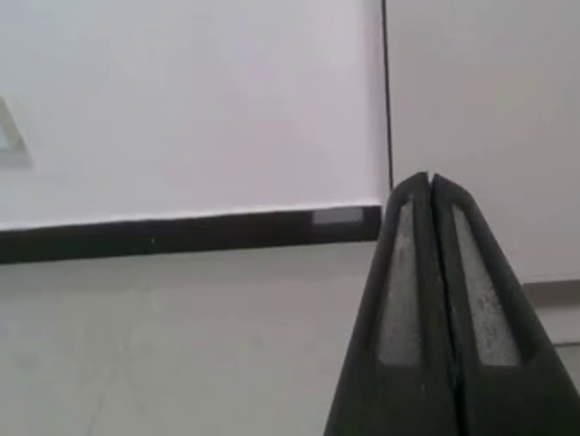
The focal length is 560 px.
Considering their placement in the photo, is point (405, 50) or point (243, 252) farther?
point (243, 252)

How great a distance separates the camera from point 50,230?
810 mm

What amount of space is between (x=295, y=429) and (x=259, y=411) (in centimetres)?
4.7

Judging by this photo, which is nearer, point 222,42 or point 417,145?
point 417,145

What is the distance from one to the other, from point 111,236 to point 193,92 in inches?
9.72

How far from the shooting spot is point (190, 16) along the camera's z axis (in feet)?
2.090

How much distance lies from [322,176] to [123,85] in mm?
259

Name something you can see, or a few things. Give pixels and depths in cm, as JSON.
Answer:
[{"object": "floor", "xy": [93, 383], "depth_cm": 68.0}]

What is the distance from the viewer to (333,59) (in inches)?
25.50

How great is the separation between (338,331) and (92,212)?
1.207 ft

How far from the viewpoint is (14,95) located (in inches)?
27.94

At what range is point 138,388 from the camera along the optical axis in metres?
0.666

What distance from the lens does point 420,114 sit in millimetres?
437

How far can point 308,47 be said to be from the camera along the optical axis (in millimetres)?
643

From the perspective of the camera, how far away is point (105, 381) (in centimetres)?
67.9

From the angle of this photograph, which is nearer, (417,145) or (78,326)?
(417,145)

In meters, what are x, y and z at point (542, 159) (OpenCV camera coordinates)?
(0.217, -0.051, 0.457)

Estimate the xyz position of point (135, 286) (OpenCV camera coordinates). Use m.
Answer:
(-0.200, 0.090, 0.780)
